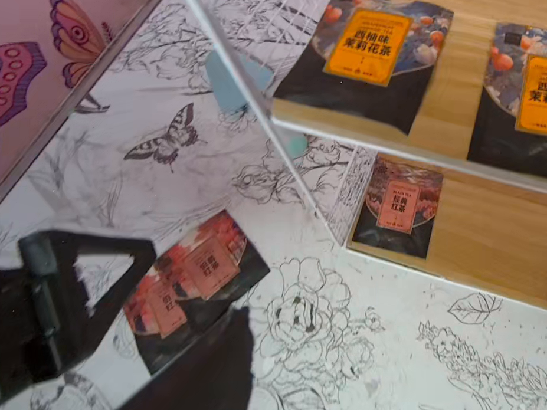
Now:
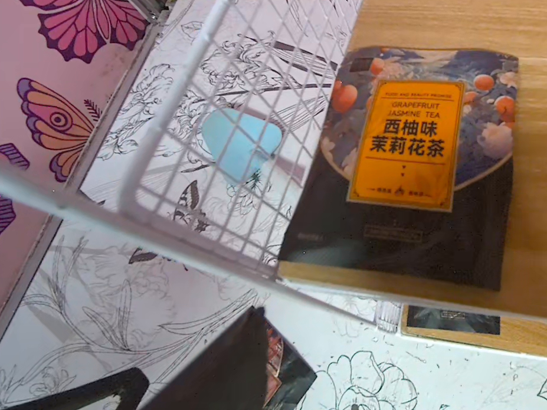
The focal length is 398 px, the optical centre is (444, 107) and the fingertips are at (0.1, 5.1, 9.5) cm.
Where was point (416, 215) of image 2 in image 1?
[364, 85]
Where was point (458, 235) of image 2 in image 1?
[388, 99]
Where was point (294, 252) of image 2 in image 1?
[285, 94]
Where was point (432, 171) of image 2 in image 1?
[380, 63]
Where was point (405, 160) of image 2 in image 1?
[364, 54]
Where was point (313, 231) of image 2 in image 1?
[298, 85]
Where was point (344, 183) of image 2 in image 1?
[322, 61]
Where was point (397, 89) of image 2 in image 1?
[368, 14]
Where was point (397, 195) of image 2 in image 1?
[355, 73]
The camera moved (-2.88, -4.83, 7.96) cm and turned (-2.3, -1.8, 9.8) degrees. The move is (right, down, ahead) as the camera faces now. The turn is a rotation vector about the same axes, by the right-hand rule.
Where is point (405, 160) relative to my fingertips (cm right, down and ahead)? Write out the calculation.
In image 1: (364, 54)
Lens distortion: small, but non-square pixels can throw off triangulation
Depth ≈ 15.3 cm
Right of the camera = (x - centre x) · depth / focal length = (405 - 444) · 15.3 / 398 = -1.5 cm
Down from the camera = (y - centre y) · depth / focal length = (160 - 107) · 15.3 / 398 = 2.0 cm
From the fingertips = (right, down, depth) - fingertips = (-1.5, 2.0, 15.3) - (0.1, 5.1, 9.5) = (-1.6, -3.1, 5.8) cm
Would the fingertips close on that exact spot? no
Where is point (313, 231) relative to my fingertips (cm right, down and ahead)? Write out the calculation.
In image 1: (298, 85)
Lens distortion: small, but non-square pixels can throw off triangulation
Depth ≈ 14.5 cm
Right of the camera ≈ -4.8 cm
Down from the camera ≈ 4.2 cm
From the fingertips = (right, down, depth) - fingertips = (-4.8, 4.2, 14.5) - (0.1, 5.1, 9.5) = (-4.9, -0.9, 5.0) cm
Would the fingertips close on that exact spot? no
